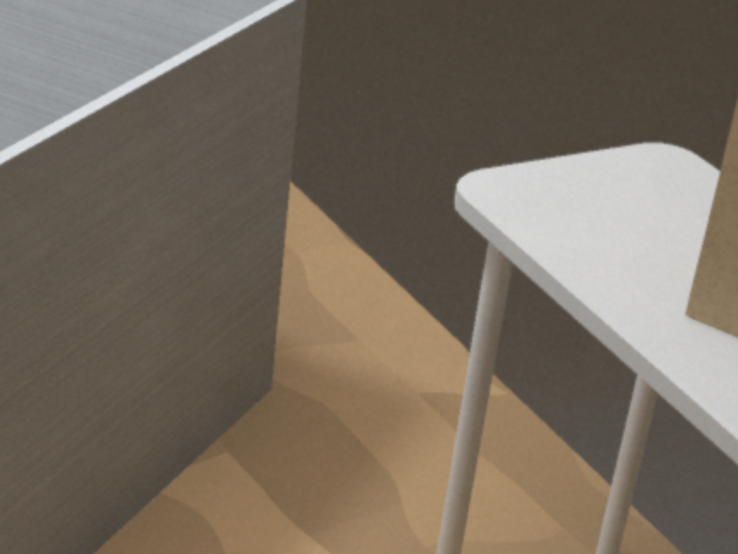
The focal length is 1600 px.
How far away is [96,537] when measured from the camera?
0.551m

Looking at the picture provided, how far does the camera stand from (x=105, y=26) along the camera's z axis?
0.604m

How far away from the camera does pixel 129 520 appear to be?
1.869ft

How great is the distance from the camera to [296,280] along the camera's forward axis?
28.48 inches

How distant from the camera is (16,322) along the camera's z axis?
462 mm

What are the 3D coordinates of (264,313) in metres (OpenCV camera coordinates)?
(-0.040, 0.014, 0.618)

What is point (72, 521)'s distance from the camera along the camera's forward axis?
53.1 cm

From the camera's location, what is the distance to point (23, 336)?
0.467m

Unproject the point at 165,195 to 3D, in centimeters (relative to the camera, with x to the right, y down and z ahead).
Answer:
(-6.5, -2.6, 51.7)

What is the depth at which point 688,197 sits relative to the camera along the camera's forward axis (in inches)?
19.07

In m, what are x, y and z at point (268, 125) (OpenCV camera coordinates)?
(-0.036, -0.054, 0.568)

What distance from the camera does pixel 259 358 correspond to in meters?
0.627
